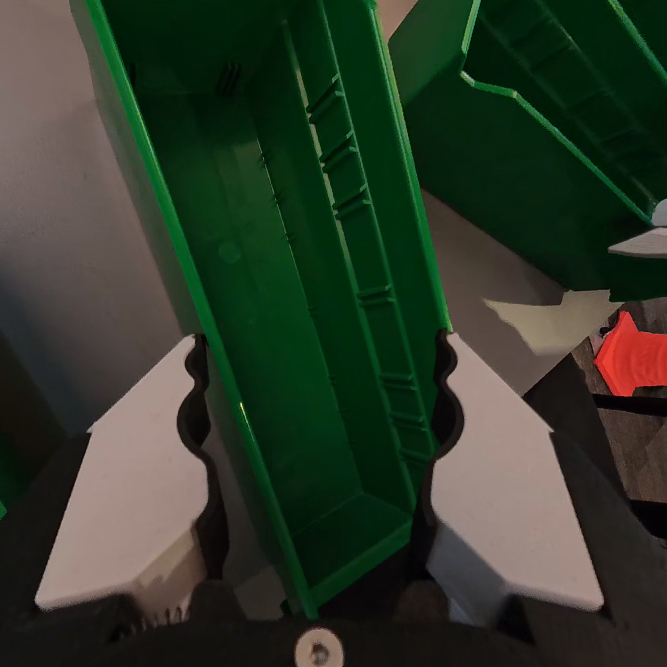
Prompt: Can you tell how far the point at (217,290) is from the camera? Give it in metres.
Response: Its depth is about 0.226 m.

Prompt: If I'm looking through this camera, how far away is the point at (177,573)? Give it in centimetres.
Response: That's 6.2 cm.

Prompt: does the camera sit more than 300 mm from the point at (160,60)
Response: No.

